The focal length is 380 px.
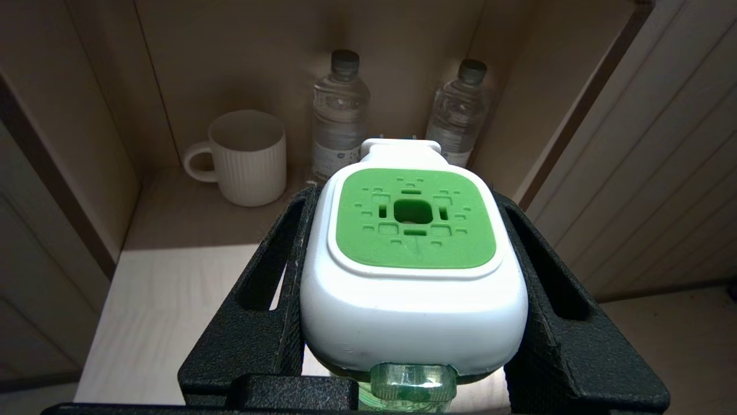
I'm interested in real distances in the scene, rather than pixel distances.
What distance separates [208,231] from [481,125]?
0.38m

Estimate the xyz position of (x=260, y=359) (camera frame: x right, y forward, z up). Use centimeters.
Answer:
(-2.0, 6.8, -2.7)

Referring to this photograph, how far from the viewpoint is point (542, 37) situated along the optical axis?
407 mm

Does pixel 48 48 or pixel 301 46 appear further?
pixel 301 46

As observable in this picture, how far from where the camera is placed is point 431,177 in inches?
3.78

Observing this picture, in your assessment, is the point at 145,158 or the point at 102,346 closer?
the point at 102,346

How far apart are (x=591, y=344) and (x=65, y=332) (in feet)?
3.87

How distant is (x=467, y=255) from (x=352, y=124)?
405mm

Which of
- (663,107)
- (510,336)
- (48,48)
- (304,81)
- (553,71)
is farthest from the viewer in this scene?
(663,107)

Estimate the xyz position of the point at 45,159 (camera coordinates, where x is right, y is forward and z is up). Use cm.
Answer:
(-27.1, 30.9, 4.4)

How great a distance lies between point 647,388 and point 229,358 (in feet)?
0.24

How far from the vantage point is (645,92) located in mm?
640

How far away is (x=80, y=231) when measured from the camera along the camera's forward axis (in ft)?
1.23

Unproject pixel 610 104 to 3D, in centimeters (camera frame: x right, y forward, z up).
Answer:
(42.2, 64.6, 18.9)

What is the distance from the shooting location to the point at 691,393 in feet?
3.92

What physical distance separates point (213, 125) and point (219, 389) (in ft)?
1.46

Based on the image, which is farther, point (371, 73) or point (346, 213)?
point (371, 73)

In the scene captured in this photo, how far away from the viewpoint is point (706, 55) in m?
0.60

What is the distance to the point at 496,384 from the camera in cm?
38.3

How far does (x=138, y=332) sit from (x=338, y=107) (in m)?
0.32

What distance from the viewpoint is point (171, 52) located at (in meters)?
0.42

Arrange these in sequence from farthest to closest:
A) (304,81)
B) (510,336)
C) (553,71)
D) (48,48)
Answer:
(304,81) → (553,71) → (48,48) → (510,336)

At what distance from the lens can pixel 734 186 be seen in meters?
0.92
